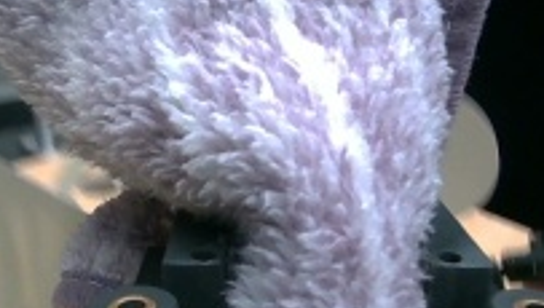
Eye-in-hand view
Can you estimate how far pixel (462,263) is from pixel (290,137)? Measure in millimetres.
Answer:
Around 29 mm.
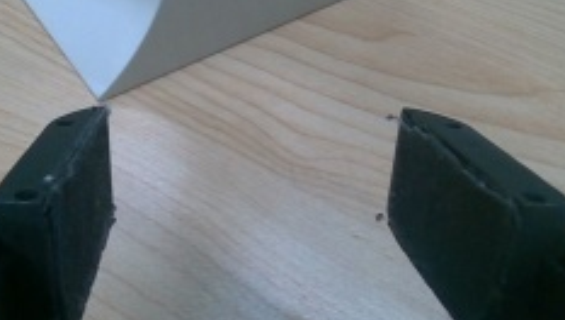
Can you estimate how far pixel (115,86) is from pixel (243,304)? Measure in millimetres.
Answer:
Around 80 mm.
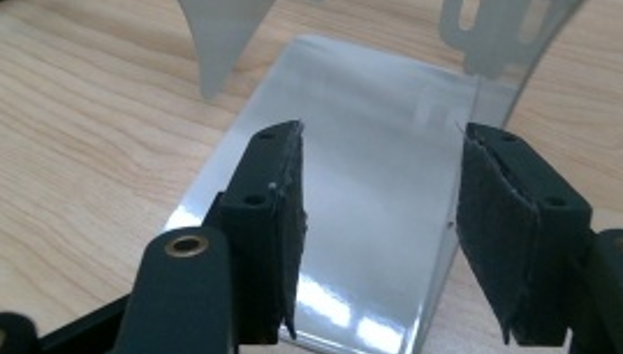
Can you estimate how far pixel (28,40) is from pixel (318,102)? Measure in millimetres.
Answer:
Around 136 mm.
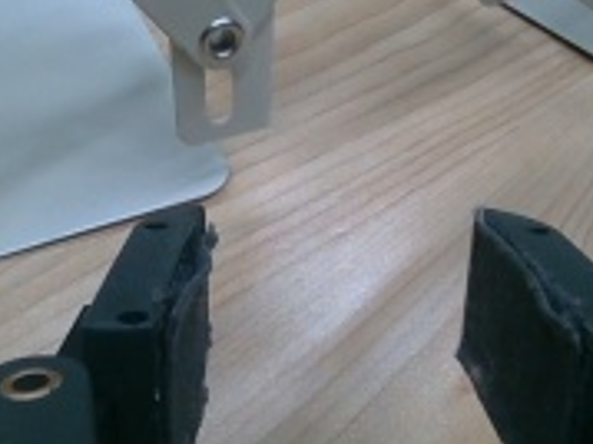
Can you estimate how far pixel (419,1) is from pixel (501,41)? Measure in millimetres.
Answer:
Around 34 mm.
